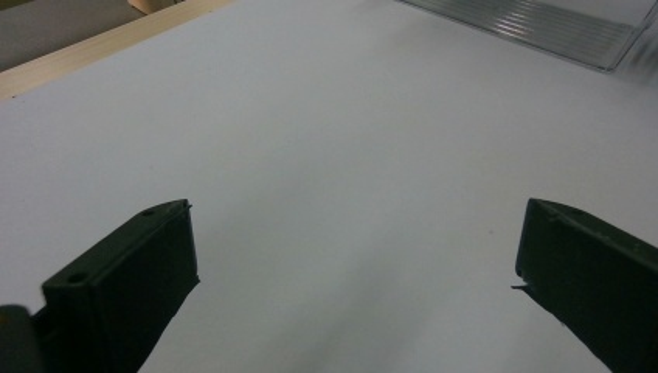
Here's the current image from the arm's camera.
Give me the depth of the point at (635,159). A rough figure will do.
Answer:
~229 mm
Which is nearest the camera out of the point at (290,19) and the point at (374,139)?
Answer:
the point at (374,139)
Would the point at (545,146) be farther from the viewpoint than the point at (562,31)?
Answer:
no
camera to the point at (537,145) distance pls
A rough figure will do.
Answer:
~239 mm
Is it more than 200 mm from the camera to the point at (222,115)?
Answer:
yes
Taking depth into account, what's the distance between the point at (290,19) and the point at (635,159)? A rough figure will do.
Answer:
~322 mm
